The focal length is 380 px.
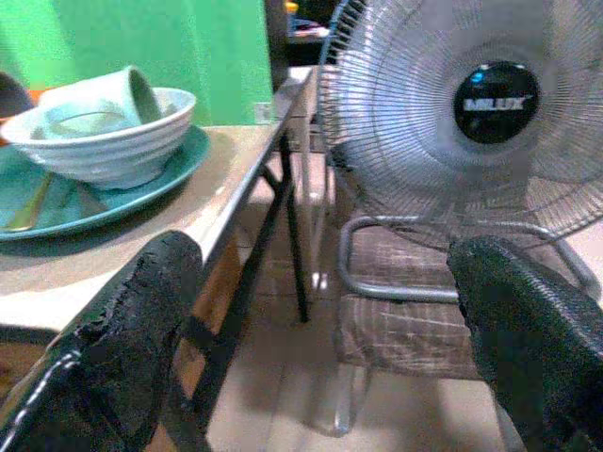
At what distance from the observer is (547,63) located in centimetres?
41.4

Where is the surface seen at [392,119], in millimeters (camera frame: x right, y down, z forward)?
(113, -128, 470)

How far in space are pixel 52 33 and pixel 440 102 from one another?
18.45 inches

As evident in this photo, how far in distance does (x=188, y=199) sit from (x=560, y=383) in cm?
28.6

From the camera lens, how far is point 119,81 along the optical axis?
0.289 m

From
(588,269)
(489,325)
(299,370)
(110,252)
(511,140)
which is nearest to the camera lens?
(489,325)

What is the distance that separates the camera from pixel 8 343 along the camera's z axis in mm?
199

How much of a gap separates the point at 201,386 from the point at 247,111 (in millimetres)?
315

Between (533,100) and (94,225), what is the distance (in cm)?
44.6

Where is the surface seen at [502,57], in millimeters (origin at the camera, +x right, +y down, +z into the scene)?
(222, -181, 414)

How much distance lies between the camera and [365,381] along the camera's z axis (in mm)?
852

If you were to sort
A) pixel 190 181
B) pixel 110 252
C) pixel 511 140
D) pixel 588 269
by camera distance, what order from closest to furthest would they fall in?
1. pixel 110 252
2. pixel 190 181
3. pixel 511 140
4. pixel 588 269

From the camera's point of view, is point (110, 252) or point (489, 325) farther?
point (110, 252)

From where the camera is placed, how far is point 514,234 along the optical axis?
0.532m

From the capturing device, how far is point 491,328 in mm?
81

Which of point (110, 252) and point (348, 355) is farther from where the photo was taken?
point (348, 355)

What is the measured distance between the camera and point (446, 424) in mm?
785

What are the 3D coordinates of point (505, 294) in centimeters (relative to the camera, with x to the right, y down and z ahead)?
(4.1, 1.5, 7.6)

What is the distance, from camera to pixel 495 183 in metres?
0.482

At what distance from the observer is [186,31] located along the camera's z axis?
0.423 metres

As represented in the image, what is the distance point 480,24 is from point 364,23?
12.9cm

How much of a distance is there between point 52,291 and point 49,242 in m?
0.056

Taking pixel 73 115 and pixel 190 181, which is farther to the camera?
pixel 190 181
